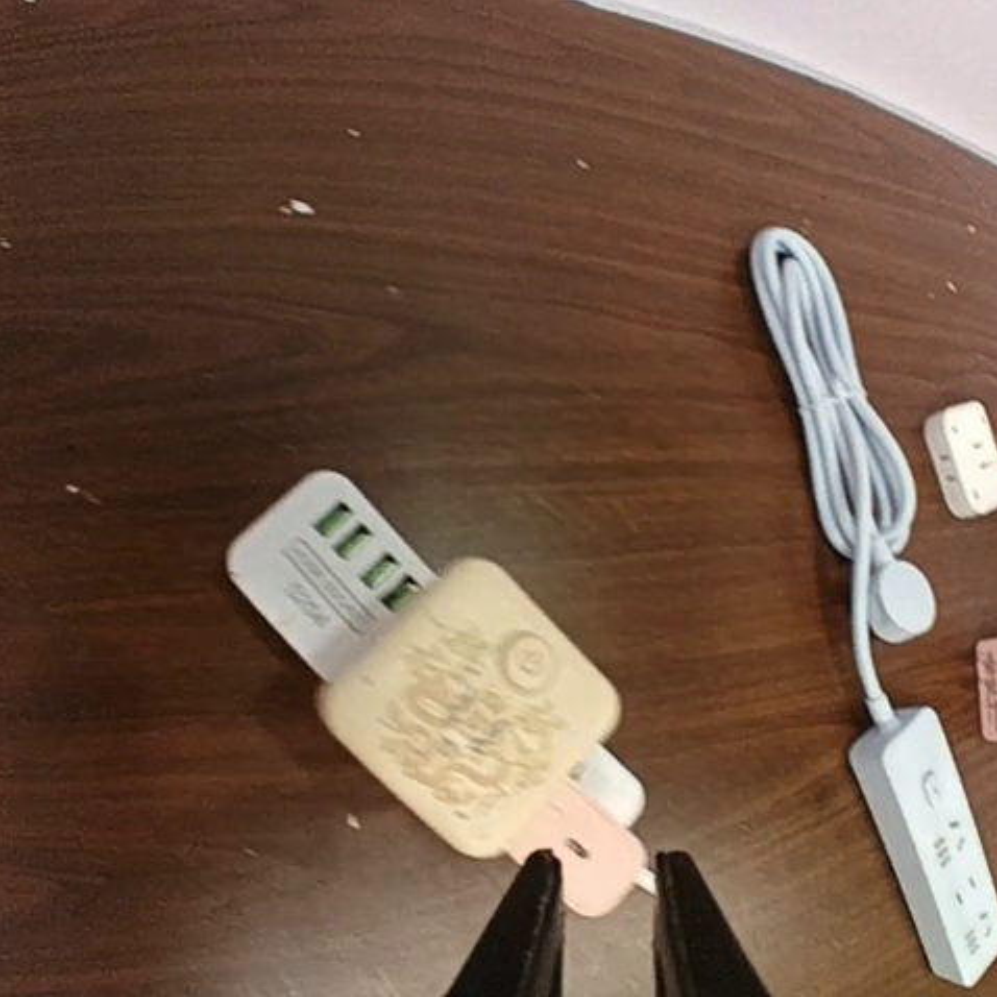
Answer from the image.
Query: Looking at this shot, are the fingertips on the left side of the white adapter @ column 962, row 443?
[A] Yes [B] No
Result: A
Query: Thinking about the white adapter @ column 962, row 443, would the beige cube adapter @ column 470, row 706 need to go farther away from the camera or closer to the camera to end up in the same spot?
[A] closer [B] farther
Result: B
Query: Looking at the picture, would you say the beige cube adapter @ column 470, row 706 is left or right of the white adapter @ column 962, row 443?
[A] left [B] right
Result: A
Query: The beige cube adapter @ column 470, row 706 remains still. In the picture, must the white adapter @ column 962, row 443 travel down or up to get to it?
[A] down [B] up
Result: A
